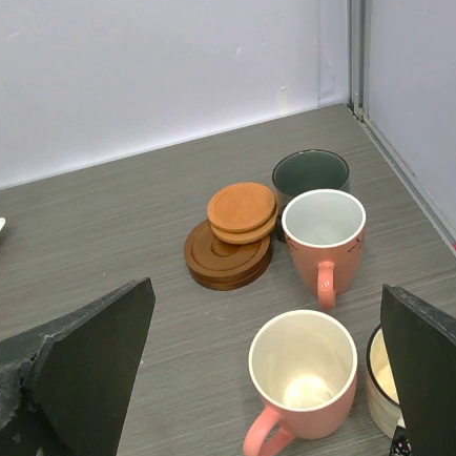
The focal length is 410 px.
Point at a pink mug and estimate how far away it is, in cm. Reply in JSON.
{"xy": [304, 352], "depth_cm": 35.9}
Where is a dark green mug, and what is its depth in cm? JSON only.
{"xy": [306, 170], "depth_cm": 50.8}
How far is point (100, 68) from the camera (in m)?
0.641
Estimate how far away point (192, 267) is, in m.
0.495
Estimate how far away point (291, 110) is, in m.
0.765
